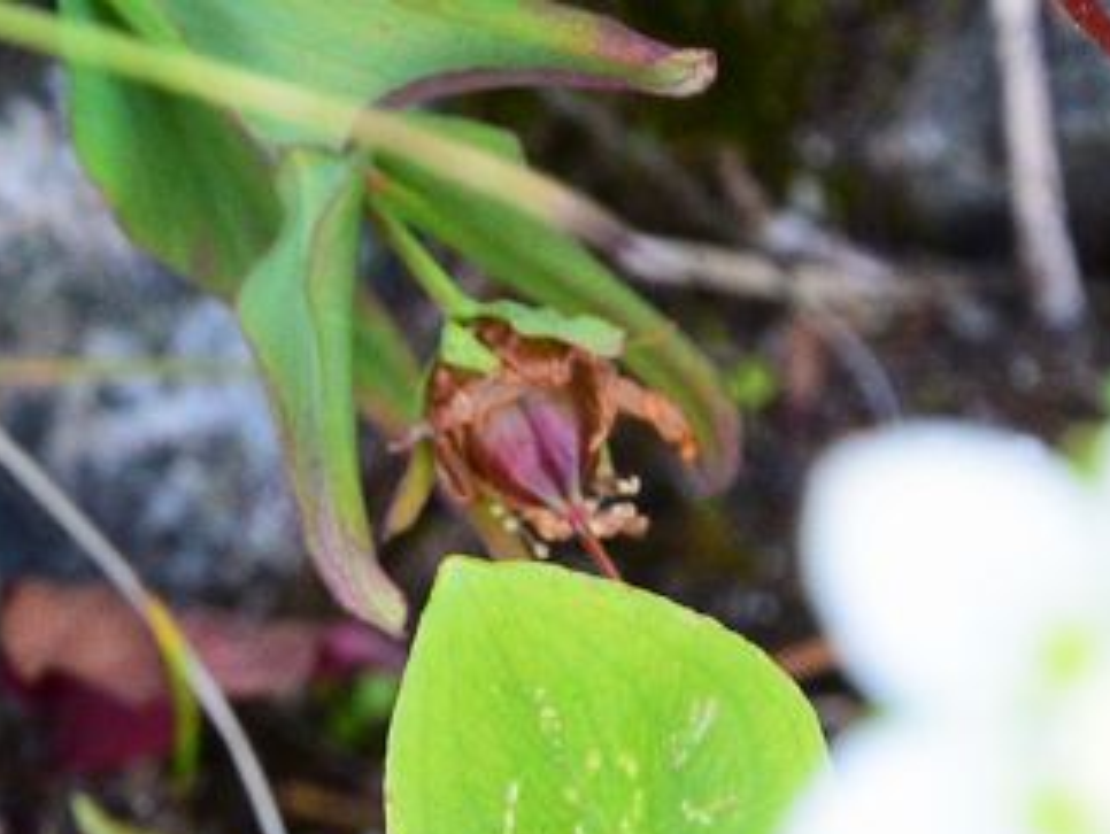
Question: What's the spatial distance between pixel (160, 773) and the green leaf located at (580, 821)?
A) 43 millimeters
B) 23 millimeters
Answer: A) 43 millimeters

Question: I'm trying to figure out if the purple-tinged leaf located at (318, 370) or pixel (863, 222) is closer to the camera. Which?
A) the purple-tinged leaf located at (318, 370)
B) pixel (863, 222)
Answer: A) the purple-tinged leaf located at (318, 370)

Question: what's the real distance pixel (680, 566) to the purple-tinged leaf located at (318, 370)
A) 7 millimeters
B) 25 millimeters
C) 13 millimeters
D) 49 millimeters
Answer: D) 49 millimeters

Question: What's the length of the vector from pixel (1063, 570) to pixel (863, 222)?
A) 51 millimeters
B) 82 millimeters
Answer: B) 82 millimeters

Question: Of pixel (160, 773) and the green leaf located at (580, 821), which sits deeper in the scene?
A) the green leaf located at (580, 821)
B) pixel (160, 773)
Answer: B) pixel (160, 773)

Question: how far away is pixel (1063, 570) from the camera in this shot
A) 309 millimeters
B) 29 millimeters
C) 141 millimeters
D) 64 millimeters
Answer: C) 141 millimeters

